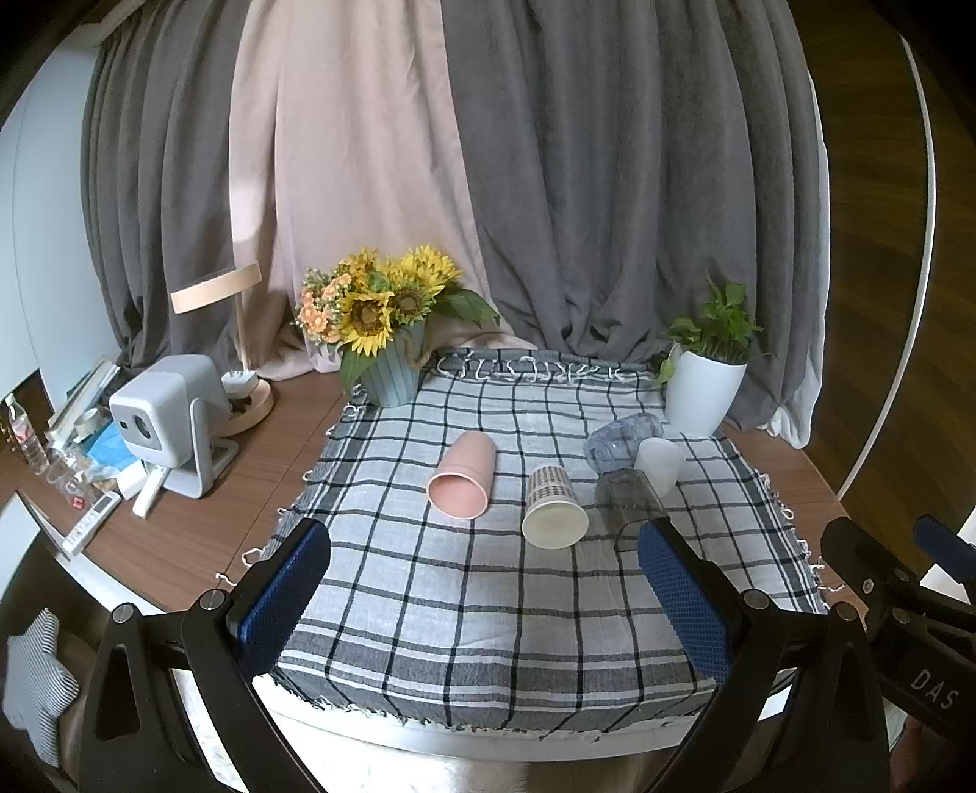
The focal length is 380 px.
the on-screen vertical direction for getting the patterned paper cup at pixel (554,521) to the lamp at pixel (252,400) is up
If the lamp at pixel (252,400) were picked up and set down at the white cup at pixel (659,461), it would have traveled across the image to the right.
the patterned paper cup at pixel (554,521) is the destination; in depth from the camera, the lamp at pixel (252,400) goes closer
Left/right direction to push the lamp at pixel (252,400) to the patterned paper cup at pixel (554,521): right.
Relative to the white cup at pixel (659,461), the pink cup at pixel (459,488) is on the left in the image.
